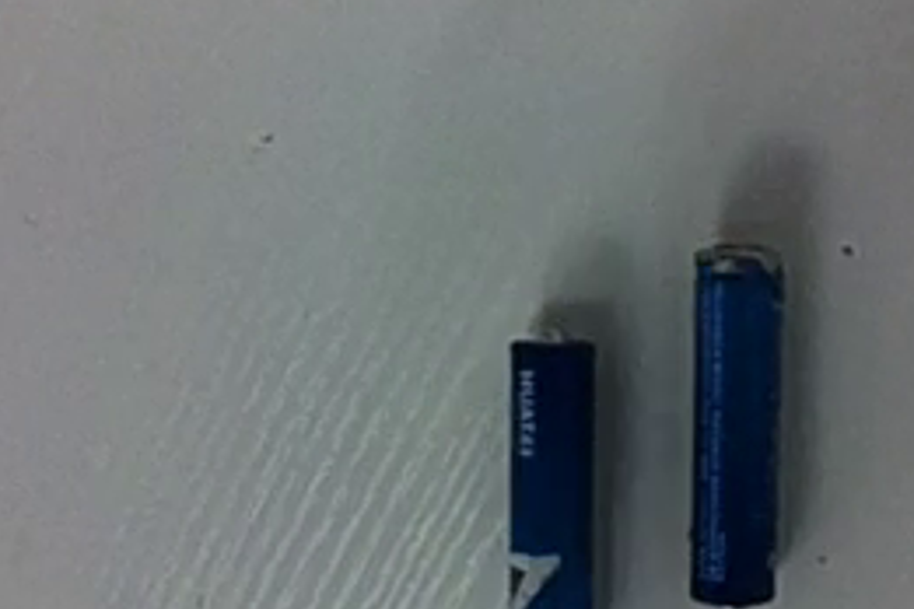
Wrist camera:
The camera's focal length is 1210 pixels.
[request] Before I go further, how long is the blue battery seen at (737, 281), in centimetres? Roughly is fine.
[reply] 4 centimeters
[request] What distance is the blue battery seen at (737, 281) from the camera at, in centimetres? Roughly is fine.
[reply] 14 centimeters
